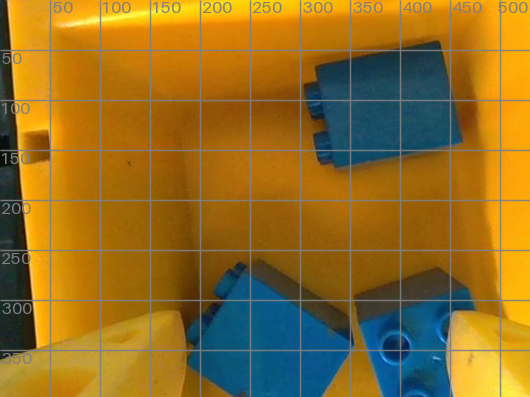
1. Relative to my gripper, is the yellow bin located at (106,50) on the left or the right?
The yellow bin located at (106,50)? left.
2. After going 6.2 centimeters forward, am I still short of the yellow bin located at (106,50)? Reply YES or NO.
NO
